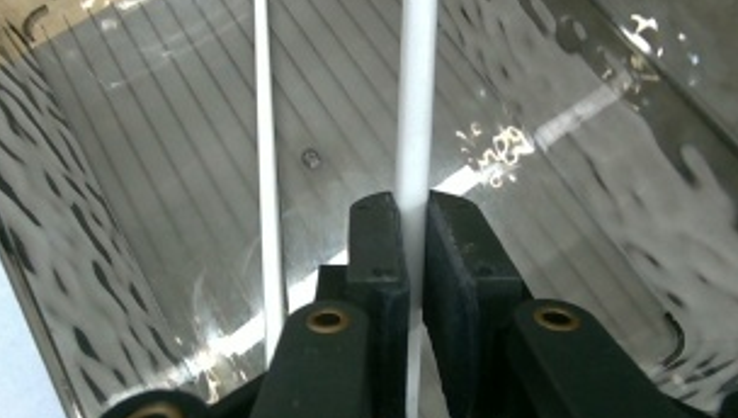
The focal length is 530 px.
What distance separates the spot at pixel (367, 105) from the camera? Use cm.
approx. 20.4 cm
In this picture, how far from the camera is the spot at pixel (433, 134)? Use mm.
approx. 199 mm
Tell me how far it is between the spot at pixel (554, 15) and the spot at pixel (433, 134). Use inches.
approx. 2.5 in
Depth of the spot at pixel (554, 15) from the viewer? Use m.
approx. 0.149 m
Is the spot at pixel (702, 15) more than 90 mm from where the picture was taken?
yes
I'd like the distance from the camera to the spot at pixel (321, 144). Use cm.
approx. 20.0 cm
